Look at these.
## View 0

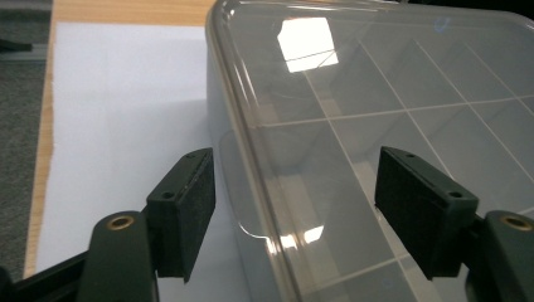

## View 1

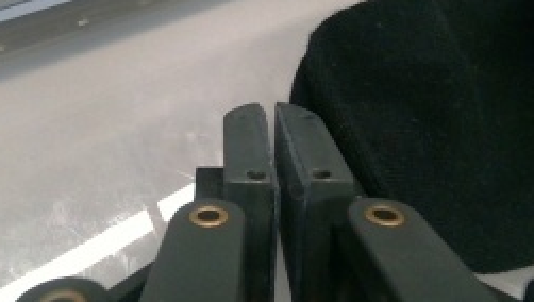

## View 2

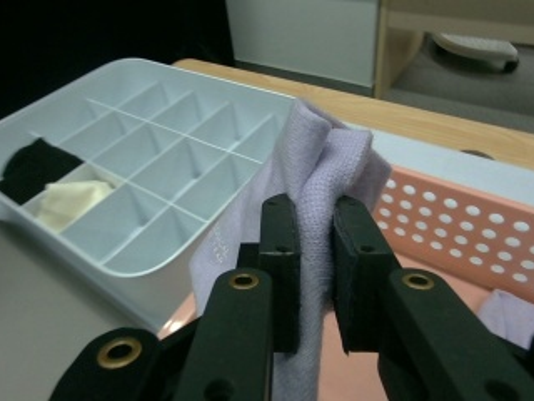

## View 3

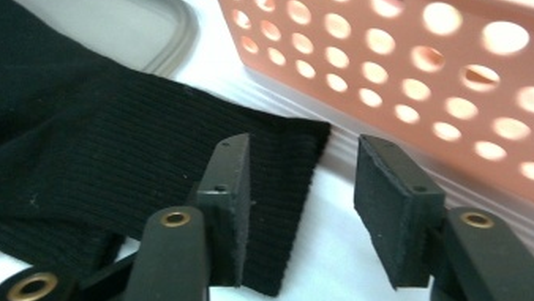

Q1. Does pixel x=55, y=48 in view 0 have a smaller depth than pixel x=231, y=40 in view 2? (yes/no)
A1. Yes.

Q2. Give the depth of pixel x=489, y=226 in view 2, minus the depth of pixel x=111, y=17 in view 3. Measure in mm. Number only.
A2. 34

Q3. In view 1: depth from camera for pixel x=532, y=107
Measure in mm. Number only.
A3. 154

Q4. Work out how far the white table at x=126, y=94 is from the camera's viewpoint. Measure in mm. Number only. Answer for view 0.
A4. 205

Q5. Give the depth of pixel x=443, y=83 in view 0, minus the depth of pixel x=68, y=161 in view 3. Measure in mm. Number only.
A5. 53

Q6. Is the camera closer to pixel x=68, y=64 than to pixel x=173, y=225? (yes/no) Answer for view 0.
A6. No.

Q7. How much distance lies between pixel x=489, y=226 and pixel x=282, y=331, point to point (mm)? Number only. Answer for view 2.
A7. 224

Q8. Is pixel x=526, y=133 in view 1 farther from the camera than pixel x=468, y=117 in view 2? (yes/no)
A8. No.

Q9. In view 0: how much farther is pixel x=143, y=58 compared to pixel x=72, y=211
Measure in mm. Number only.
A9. 75

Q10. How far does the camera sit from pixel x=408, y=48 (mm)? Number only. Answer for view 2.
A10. 1646

